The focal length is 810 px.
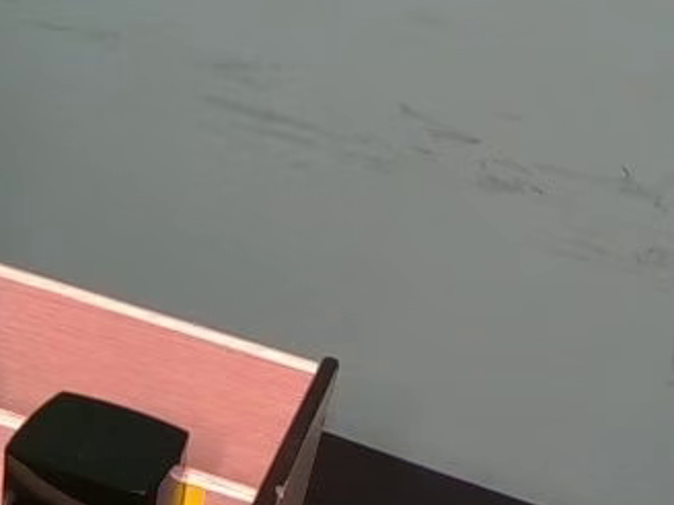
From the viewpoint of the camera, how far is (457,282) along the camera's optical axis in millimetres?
411

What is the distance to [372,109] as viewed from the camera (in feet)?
1.275

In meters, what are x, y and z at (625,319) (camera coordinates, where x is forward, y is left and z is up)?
(0.391, -0.145, -0.033)

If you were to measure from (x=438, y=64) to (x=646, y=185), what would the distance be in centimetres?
11.1

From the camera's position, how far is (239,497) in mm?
229

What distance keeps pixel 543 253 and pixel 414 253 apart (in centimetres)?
6.5

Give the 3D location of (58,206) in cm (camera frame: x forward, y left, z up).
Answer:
(46.3, 14.8, 2.4)

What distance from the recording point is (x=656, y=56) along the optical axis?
33.9cm

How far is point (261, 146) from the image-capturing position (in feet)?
1.357

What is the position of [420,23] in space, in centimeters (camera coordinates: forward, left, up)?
(36.6, -3.8, 10.2)

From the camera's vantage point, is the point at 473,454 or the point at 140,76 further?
the point at 473,454

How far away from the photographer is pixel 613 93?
35.1 centimetres

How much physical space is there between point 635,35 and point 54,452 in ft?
0.913

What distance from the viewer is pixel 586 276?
38.9 cm

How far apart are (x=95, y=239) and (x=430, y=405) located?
20.5 cm

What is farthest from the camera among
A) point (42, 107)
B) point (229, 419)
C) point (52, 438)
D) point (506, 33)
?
point (42, 107)

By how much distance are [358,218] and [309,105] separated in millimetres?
60

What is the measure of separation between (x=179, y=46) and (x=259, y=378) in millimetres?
199

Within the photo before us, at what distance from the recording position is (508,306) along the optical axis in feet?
1.337

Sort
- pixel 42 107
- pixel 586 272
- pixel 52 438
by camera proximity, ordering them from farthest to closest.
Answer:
1. pixel 42 107
2. pixel 586 272
3. pixel 52 438

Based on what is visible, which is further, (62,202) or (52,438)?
(62,202)

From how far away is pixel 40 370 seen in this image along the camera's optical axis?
0.969ft

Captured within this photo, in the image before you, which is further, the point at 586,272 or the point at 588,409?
the point at 588,409
